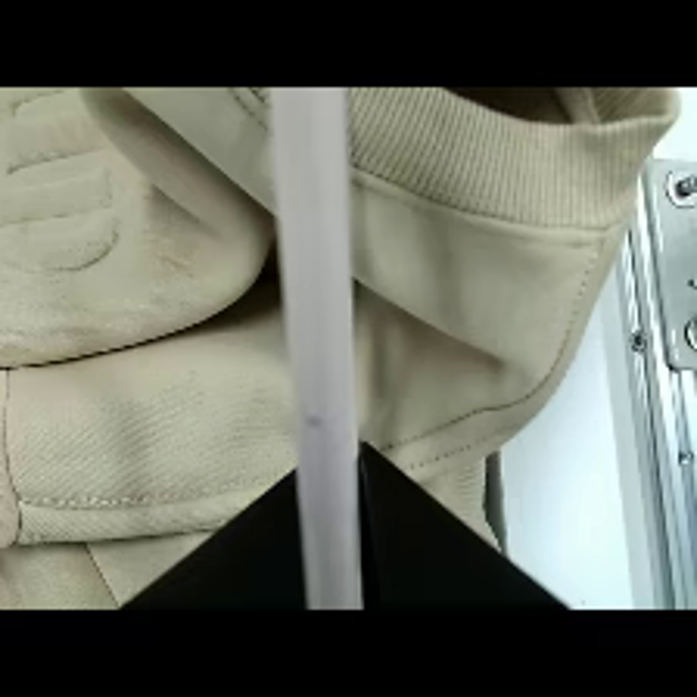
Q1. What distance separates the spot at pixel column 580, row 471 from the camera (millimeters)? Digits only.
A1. 336

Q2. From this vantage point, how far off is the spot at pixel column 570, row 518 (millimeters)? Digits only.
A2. 331

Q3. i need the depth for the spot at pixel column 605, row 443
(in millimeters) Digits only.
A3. 342

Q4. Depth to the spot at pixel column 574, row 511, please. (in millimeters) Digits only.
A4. 332

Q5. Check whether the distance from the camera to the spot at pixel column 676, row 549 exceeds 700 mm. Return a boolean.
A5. false

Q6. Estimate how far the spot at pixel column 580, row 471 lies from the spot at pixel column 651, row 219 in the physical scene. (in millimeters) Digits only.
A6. 123

